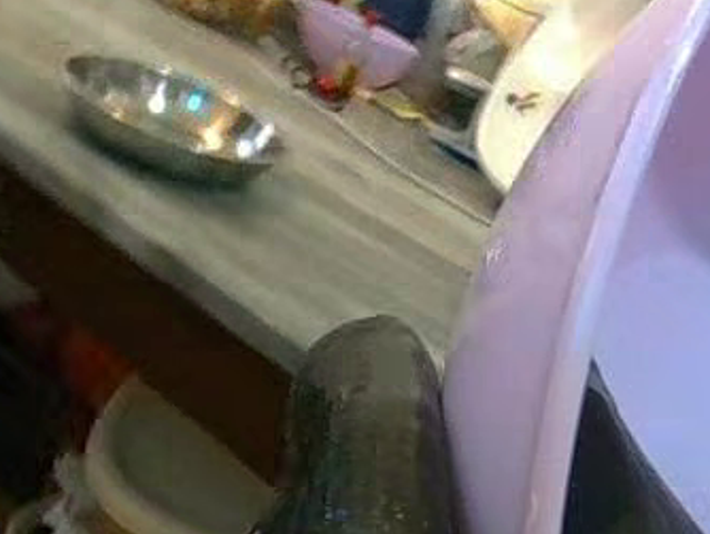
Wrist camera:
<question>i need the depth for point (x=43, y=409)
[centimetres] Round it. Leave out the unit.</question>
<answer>91</answer>
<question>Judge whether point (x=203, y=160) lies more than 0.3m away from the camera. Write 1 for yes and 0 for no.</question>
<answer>1</answer>
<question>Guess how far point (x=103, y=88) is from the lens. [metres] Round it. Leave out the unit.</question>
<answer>0.52</answer>
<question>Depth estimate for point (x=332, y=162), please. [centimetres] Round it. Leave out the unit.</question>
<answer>65</answer>
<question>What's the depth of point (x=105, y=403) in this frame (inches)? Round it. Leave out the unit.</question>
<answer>34</answer>
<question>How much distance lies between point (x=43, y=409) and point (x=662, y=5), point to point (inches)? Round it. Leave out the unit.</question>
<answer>37</answer>
